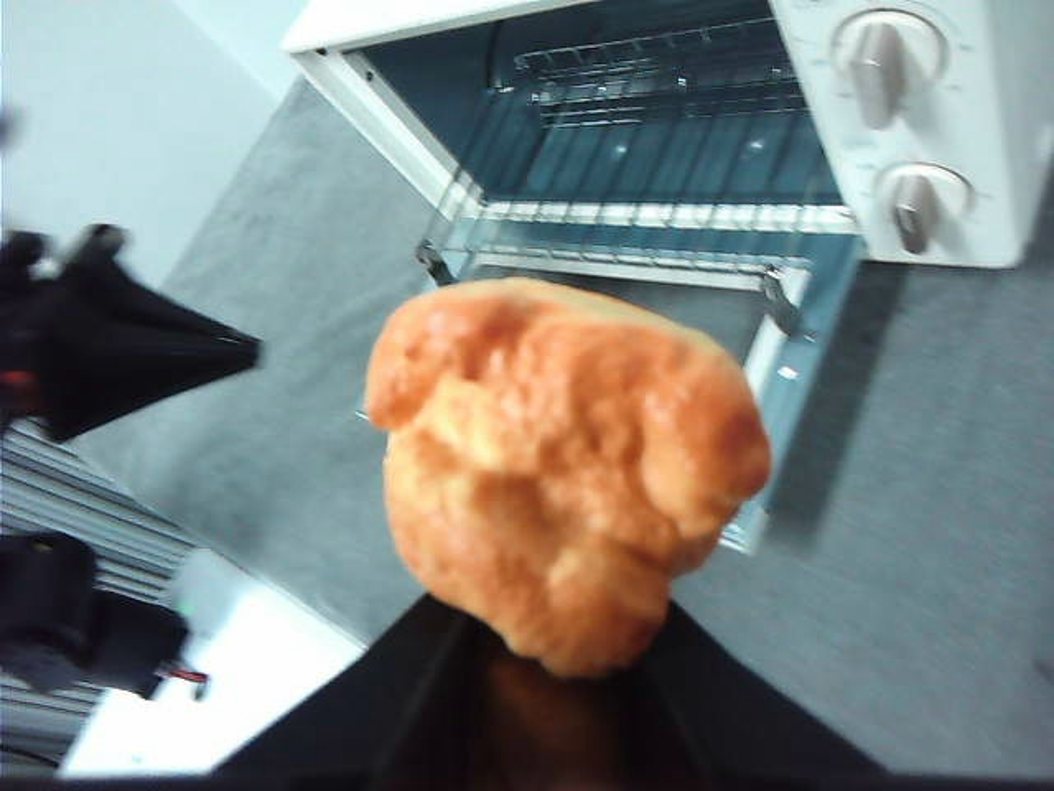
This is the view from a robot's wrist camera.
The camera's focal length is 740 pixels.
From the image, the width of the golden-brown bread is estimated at 4.7 cm.
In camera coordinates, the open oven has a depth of 28.3 cm.
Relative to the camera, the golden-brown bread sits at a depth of 8.1 cm.
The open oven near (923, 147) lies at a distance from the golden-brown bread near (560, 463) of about 26.7 cm.
